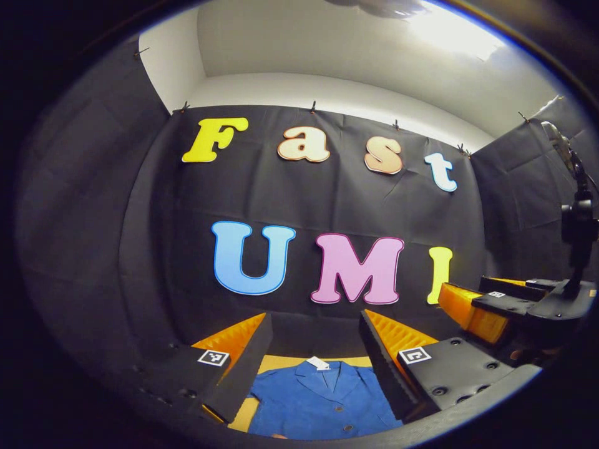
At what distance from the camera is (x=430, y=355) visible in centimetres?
5.6

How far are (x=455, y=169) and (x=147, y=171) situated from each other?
1686mm

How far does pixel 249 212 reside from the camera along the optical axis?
754mm

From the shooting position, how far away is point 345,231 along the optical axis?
0.748 meters

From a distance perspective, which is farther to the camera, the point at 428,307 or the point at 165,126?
the point at 165,126

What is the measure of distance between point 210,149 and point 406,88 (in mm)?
2271

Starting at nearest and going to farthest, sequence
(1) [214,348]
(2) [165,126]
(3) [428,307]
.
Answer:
(1) [214,348], (3) [428,307], (2) [165,126]

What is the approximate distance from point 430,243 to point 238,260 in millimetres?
815

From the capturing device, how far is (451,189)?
82.9 cm

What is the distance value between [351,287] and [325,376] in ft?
1.347

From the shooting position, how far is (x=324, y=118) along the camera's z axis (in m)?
0.869

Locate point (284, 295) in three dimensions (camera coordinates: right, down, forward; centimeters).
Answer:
(-5.7, 29.8, 69.7)

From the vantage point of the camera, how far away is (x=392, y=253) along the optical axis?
727mm

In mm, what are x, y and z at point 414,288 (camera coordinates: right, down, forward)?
(482, 306, 700)

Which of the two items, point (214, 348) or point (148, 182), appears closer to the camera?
point (214, 348)

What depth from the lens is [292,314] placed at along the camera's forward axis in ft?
2.249

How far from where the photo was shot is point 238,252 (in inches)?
28.35

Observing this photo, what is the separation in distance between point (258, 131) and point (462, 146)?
1.464 metres

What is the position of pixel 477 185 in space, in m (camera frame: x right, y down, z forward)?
(1.094, -0.288, 0.848)

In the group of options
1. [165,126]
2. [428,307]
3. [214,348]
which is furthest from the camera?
[165,126]

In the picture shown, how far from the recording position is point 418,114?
4.622 ft

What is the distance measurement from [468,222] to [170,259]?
1461 millimetres

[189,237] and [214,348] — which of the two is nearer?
[214,348]
